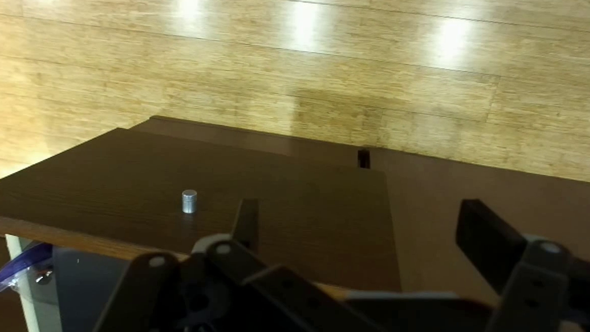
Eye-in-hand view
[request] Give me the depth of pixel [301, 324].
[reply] 8.0 centimetres
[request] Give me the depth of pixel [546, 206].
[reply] 92.1 centimetres
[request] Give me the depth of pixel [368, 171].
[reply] 43.5 centimetres
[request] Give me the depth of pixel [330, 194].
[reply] 36.4 centimetres
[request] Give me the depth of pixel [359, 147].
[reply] 119.4 centimetres
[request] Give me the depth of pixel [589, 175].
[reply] 112.3 centimetres
